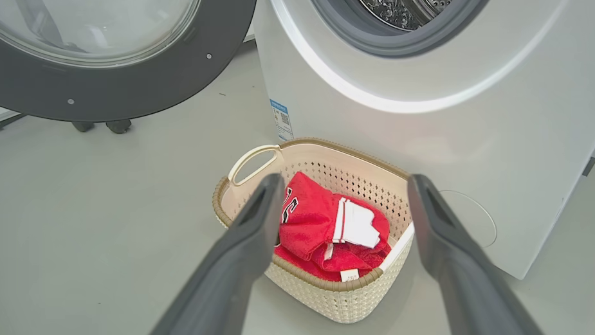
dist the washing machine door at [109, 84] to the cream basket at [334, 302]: 40.1 cm.
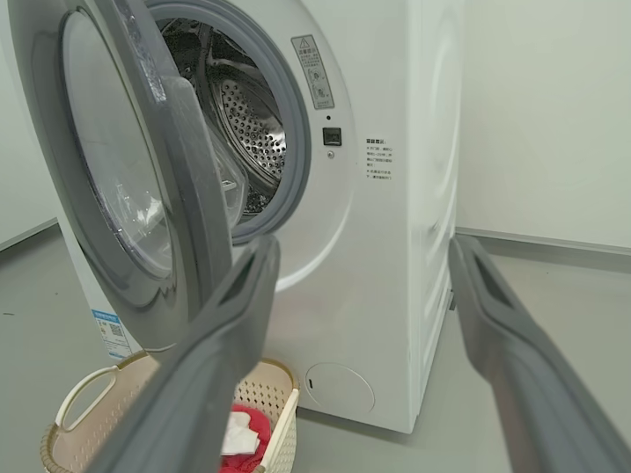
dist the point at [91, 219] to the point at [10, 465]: 38.5 cm.
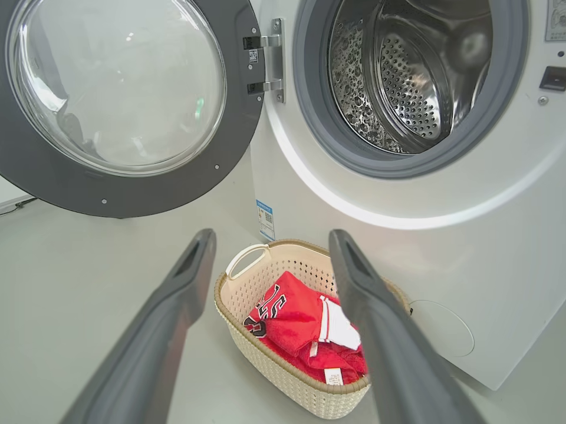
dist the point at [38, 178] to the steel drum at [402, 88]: 67.6 cm.
